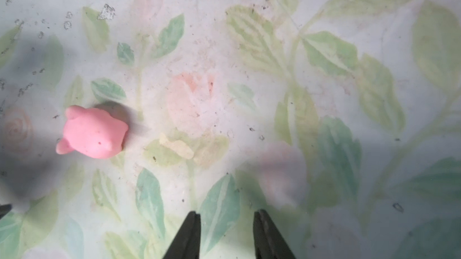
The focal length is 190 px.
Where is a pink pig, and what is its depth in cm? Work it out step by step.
Position in the image: (94, 133)
Edge pixels: (89, 156), (96, 108)
Apparent size = √((96 − 89)² + (156 − 108)²) = 49 px
Real size ≈ 3.2 cm
Depth = focal length × real size / apparent size = 190 × 3.2 / 49 = 12.4 cm
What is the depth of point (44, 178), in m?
0.16
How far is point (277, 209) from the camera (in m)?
0.12
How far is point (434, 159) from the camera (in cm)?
10.5
